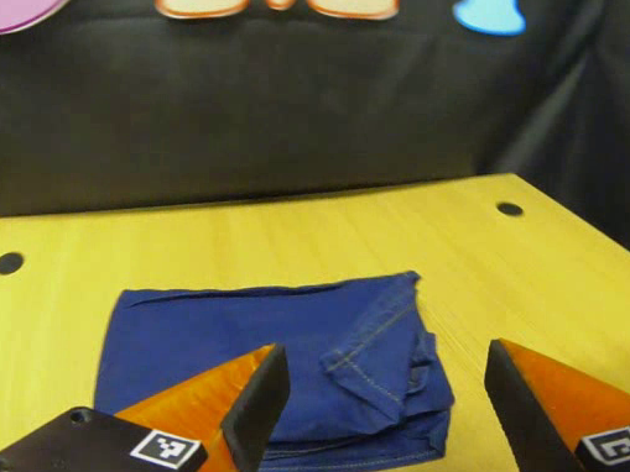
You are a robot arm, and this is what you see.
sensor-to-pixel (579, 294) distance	44.2 centimetres
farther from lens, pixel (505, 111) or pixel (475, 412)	pixel (505, 111)
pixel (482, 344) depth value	38.4 centimetres
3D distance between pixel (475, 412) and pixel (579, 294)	26.6 centimetres
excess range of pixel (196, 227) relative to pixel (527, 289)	9.4 centimetres
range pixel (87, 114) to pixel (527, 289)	63.3 centimetres
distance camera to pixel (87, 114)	43.9 centimetres
